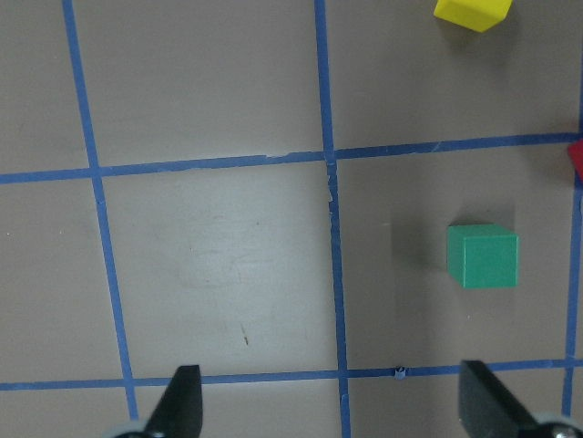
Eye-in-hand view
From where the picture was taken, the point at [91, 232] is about 44 cm away.
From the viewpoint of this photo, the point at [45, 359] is 48 cm away.
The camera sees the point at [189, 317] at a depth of 46 cm.
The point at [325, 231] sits 43 cm from the camera.
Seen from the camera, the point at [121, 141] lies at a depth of 42 cm.
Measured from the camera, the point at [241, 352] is 46 cm away.
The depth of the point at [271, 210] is 43 cm.
